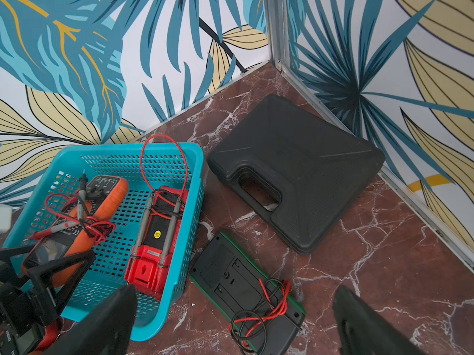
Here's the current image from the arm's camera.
Is the breadth of the black carrying case seen at (313, 165) smaller than 30 centimetres? Reply YES or NO.
YES.

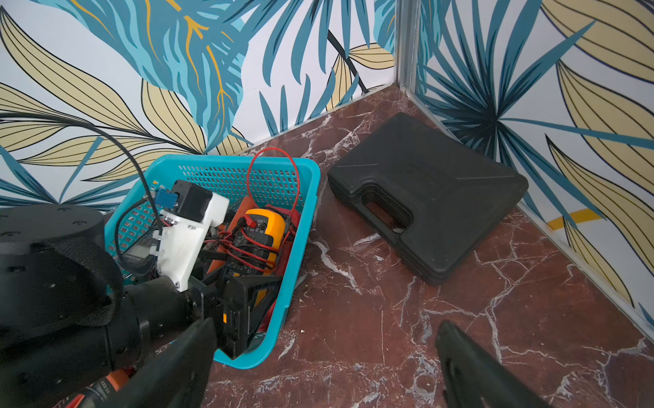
Is the breadth of the black case seen at (448, 193) smaller than 40 centimetres? Reply YES or NO.
YES.

